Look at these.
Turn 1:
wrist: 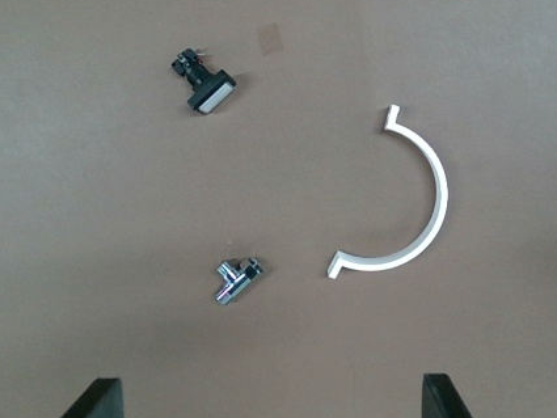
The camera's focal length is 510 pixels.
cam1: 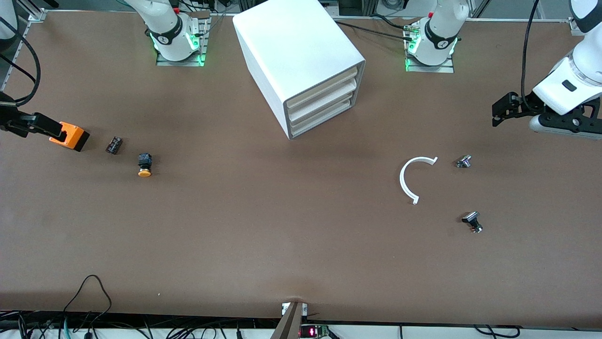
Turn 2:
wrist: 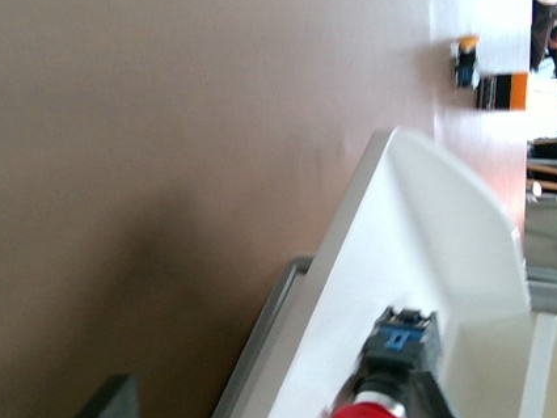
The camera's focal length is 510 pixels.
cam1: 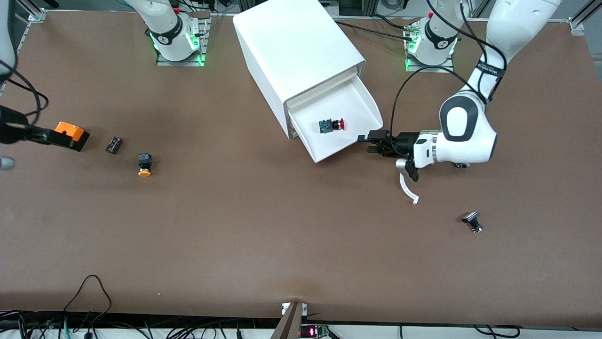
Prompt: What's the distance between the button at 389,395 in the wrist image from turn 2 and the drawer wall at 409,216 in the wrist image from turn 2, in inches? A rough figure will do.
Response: 4 inches

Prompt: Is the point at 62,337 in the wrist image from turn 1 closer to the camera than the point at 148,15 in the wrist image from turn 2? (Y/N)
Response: N

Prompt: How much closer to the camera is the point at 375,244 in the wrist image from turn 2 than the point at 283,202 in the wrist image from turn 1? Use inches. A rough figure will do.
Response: 12 inches

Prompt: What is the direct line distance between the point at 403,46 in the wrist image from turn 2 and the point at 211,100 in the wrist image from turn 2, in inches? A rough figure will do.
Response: 14 inches

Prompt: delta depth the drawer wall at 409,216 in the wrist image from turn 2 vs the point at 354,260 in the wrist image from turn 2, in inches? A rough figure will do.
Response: 2 inches

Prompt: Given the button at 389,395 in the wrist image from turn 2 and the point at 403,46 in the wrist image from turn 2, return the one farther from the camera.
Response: The point at 403,46 in the wrist image from turn 2

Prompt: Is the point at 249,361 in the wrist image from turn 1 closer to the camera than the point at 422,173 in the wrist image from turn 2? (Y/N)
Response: N

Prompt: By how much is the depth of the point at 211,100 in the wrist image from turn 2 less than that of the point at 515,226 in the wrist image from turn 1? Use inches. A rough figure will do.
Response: 7 inches

